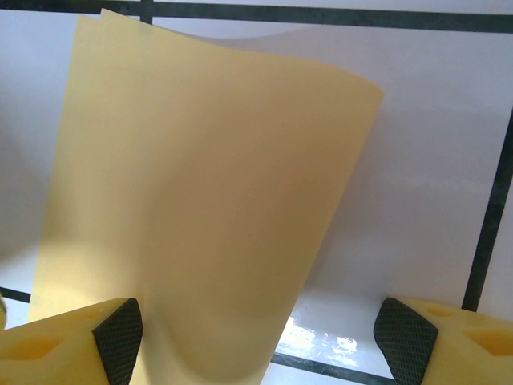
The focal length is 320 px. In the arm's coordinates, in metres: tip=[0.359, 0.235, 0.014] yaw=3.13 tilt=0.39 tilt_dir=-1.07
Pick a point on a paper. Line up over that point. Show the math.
Paper: pixel (205, 160)
Where the gripper would land: (265, 306)
Gap right in the image: about -0.018 m
Gap up in the image: about 0.046 m
Image right, in the arm's axes = (cos(yaw), sin(yaw)) = (cos(3.13), sin(3.13)) = (-1.000, 0.012)
Image up, in the arm's axes = (-sin(yaw), cos(yaw)) = (-0.012, -1.000)
Move = gap right * image right + gap up * image up = -0.018 * (-1.000, 0.012) + 0.046 * (-0.012, -1.000) = (0.017, -0.046) m
New position = tip + move = (0.359, 0.235) + (0.017, -0.046) = (0.376, 0.189) m
Distance to move = sqrt(0.017^2 + (-0.046)^2) = 0.049 m
Lined up already (within 0.02 m)? 0.049 >= 0.02, so no
